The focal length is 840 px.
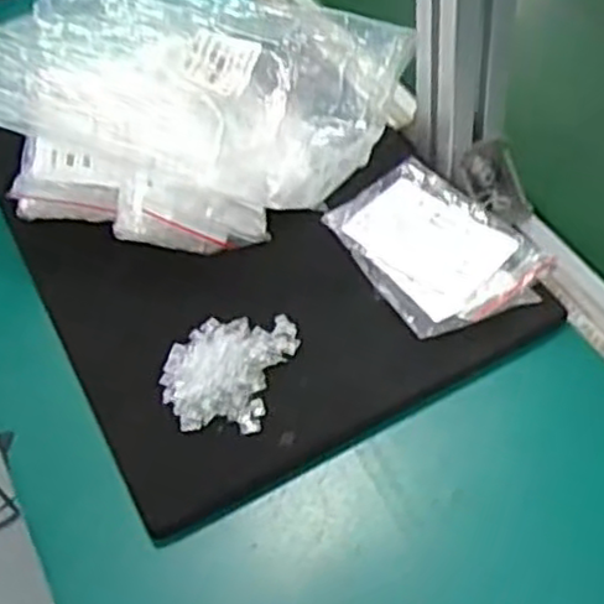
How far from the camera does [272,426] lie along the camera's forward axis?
0.441 m

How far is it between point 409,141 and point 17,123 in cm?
23.8

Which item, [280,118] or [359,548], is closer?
[359,548]

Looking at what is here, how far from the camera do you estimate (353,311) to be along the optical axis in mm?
471

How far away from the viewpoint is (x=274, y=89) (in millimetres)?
547

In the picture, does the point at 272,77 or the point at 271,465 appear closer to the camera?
the point at 271,465

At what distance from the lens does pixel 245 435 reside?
43.6cm

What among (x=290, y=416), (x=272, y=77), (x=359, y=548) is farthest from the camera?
(x=272, y=77)

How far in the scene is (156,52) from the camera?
0.563 m

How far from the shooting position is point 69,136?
1.705 feet

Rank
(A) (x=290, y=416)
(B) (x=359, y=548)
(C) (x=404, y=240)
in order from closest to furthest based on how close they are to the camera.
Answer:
(B) (x=359, y=548) < (A) (x=290, y=416) < (C) (x=404, y=240)

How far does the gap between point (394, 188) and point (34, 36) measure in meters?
0.258

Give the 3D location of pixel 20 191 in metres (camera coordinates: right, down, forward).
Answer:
(-0.165, -0.065, 0.529)

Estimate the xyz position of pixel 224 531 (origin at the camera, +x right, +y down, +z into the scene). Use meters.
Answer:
(-0.037, 0.113, 0.414)

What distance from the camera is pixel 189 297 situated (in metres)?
0.493

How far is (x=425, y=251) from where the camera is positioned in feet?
1.618

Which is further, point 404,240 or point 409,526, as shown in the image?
point 404,240

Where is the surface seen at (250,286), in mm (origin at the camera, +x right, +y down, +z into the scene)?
(-29, -8, 497)

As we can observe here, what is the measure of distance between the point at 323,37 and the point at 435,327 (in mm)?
246

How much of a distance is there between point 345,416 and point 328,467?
2.9cm

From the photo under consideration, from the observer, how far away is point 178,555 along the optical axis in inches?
16.15

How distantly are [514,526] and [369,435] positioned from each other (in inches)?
3.41

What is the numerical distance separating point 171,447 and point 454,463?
145mm
